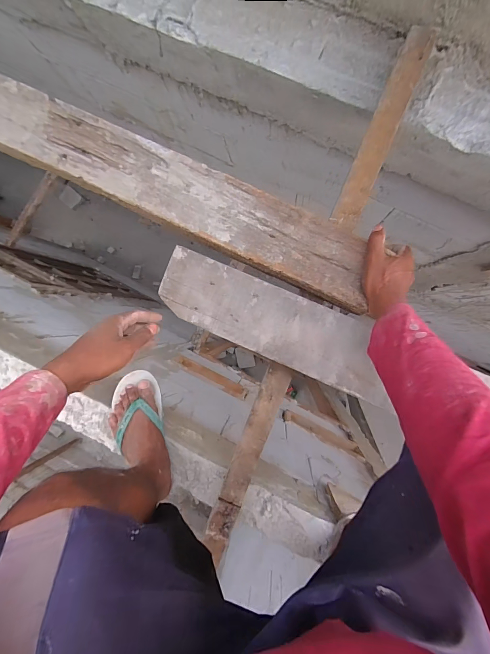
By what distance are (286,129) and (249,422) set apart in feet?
2.463

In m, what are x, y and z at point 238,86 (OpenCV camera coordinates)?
(-0.015, -0.572, 0.742)

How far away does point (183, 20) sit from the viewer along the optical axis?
671mm

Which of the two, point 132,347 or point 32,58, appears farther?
point 32,58

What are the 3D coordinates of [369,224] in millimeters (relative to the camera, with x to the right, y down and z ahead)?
(446, -368, 1121)

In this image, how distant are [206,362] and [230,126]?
0.980 m

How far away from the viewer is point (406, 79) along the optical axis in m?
0.553

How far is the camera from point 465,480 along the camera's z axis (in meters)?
0.257

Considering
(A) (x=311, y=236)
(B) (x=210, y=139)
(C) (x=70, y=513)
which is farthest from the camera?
(B) (x=210, y=139)

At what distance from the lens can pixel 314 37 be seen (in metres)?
0.641

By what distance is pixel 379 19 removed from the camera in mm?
603

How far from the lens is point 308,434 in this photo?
3.873 feet

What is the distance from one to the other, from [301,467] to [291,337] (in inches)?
21.02

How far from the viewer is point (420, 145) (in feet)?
2.168

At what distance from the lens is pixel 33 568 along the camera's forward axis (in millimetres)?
230

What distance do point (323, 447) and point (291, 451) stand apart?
21.2 cm

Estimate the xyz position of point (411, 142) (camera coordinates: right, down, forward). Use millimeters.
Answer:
(356, -394, 666)

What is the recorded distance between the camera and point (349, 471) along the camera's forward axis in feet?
3.307

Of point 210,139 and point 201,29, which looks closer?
point 201,29

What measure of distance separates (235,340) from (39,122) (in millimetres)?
517

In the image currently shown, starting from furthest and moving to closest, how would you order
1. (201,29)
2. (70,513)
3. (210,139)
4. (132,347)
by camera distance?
1. (210,139)
2. (201,29)
3. (132,347)
4. (70,513)

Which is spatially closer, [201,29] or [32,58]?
[201,29]

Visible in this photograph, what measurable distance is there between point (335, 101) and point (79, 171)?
527 millimetres
